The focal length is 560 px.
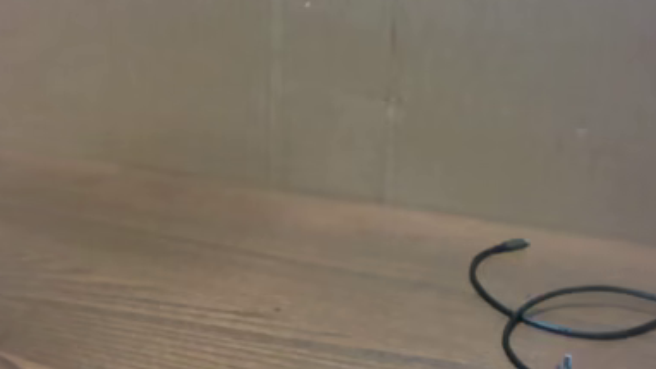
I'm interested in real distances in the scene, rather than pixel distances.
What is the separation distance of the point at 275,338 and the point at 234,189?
307mm

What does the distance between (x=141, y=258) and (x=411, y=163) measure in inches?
12.25

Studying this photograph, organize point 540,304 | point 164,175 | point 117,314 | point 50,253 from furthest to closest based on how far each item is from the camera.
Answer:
point 164,175, point 50,253, point 540,304, point 117,314

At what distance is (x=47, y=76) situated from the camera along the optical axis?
0.785 meters

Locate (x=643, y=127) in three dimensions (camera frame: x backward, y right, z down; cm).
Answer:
(-55.0, 29.8, -5.3)

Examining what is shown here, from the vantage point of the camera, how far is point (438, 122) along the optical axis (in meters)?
0.615

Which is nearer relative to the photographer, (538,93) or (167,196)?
(538,93)

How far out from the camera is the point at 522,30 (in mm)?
559

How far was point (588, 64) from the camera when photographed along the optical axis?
0.549 m

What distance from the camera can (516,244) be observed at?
56.7 centimetres

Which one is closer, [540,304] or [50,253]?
[540,304]

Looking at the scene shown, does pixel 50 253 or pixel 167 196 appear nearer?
pixel 50 253

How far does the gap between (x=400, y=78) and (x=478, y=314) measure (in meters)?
0.274

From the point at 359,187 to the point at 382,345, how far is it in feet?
0.920

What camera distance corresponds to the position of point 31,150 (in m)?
0.836

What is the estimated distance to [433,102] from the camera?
611 millimetres

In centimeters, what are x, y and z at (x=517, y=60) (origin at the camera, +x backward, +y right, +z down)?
(-57.0, 18.6, -12.1)

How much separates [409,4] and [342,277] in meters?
0.288

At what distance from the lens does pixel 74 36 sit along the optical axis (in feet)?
2.447

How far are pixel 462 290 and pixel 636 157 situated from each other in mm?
227

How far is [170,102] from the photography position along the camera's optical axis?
725 millimetres

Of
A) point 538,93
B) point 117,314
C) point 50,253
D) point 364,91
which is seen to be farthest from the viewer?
point 364,91

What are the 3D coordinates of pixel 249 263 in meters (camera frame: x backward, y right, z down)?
(-0.527, -0.075, 0.076)
